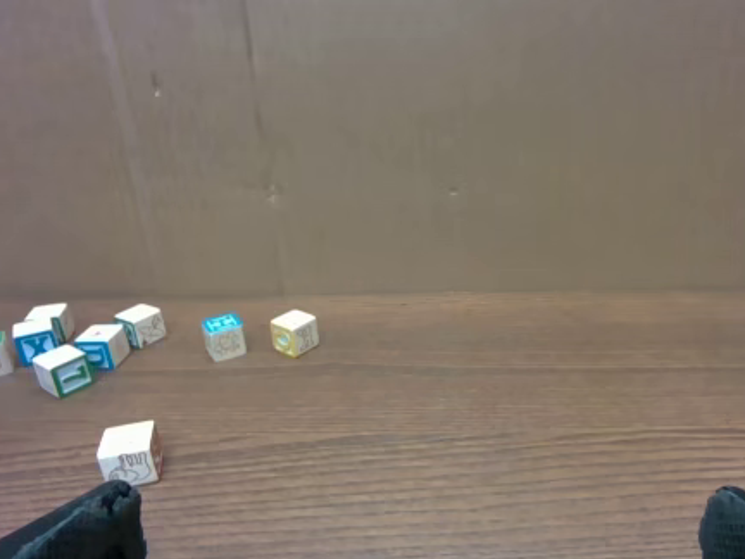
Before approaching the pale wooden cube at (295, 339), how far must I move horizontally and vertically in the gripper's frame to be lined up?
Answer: left: 12.8 cm; down: 16.4 cm
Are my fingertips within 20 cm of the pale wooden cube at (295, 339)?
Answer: no
